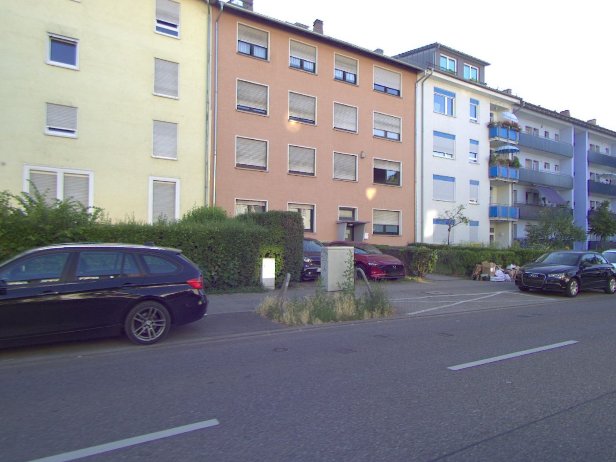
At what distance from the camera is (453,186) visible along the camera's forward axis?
89.2ft

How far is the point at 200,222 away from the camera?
417 inches

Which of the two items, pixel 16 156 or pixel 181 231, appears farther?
pixel 16 156

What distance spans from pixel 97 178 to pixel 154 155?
2478 mm

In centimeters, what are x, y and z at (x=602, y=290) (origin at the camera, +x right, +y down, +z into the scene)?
(983, 191, 1297)

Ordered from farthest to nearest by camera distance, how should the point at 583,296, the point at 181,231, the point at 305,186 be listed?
the point at 305,186 → the point at 583,296 → the point at 181,231

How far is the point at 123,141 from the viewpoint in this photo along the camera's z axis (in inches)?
643

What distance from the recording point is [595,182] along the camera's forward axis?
37.9m

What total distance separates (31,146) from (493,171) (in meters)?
28.0

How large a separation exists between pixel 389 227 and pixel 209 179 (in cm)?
1182

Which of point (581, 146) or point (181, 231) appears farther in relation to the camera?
point (581, 146)

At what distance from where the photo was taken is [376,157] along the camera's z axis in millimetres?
23686

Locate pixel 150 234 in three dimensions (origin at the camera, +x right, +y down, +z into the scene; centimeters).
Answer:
(-407, 8, 990)

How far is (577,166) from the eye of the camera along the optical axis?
36874mm

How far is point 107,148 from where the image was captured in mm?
16055

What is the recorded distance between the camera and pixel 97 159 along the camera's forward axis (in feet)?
52.1

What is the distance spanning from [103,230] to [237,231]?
3.37 m

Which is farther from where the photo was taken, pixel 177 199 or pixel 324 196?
pixel 324 196

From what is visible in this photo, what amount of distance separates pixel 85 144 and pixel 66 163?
1.06 meters

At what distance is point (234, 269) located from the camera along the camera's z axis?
35.9 ft

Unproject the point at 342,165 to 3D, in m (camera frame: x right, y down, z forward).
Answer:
(1.97, -3.64, 22.47)

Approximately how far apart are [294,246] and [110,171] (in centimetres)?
942

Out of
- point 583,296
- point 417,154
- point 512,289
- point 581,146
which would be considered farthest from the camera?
point 581,146
